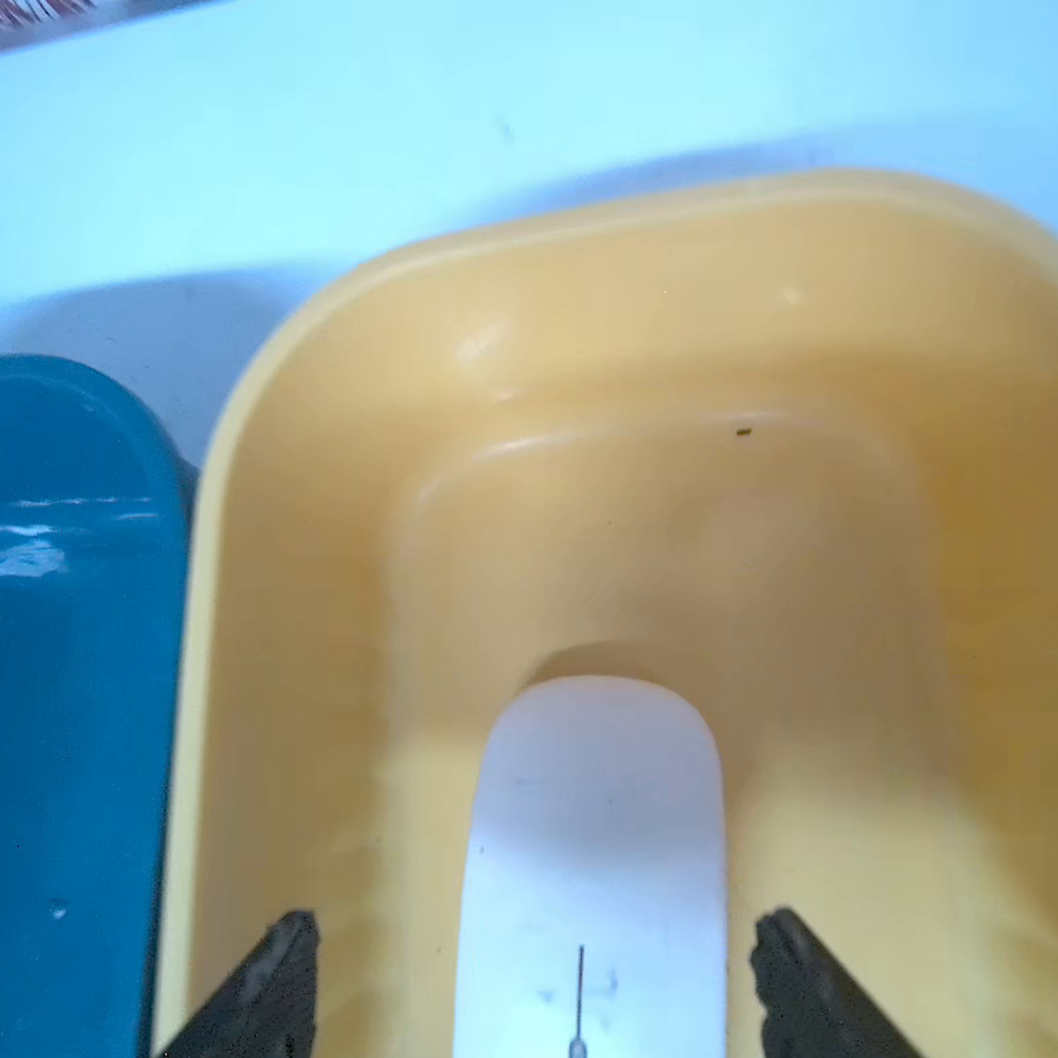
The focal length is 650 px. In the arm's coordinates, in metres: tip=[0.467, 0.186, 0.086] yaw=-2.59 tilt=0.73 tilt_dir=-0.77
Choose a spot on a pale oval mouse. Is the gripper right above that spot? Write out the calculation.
Pale oval mouse: at (594, 855)
Where the gripper would land: (584, 889)
Error right in the picture ≈ 0.003 m
Error up in the picture ≈ 0.006 m
Picture right, in the arm's axes = (cos(yaw), sin(yaw)) = (cos(-2.59), sin(-2.59)) = (-0.852, -0.524)
Picture up, in the arm's axes = (-sin(yaw), cos(yaw)) = (0.524, -0.852)
Move = error right * picture right + error up * picture up = 0.003 * (-0.852, -0.524) + 0.006 * (0.524, -0.852) = (0.001, -0.007) m
New position = tip + move = (0.467, 0.186) + (0.001, -0.007) = (0.468, 0.179) m
Distance to move = sqrt(0.001^2 + (-0.007)^2) = 0.007 m
Lined up (within 0.02 m)? 0.007 < 0.02, so yes
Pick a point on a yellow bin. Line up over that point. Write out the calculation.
Yellow bin: at (720, 252)
Where the gripper would land: (584, 889)
Error right in the picture ≈ 0.032 m
Error up in the picture ≈ 0.114 m
Picture right, in the arm's axes = (cos(yaw), sin(yaw)) = (cos(-2.59), sin(-2.59)) = (-0.852, -0.524)
Picture up, in the arm's axes = (-sin(yaw), cos(yaw)) = (0.524, -0.852)
Move = error right * picture right + error up * picture up = 0.032 * (-0.852, -0.524) + 0.114 * (0.524, -0.852) = (0.032, -0.114) m
New position = tip + move = (0.467, 0.186) + (0.032, -0.114) = (0.499, 0.072) m
Distance to move = sqrt(0.032^2 + (-0.114)^2) = 0.118 m
Already lined up (within 0.02 m)? 0.118 >= 0.02, so no
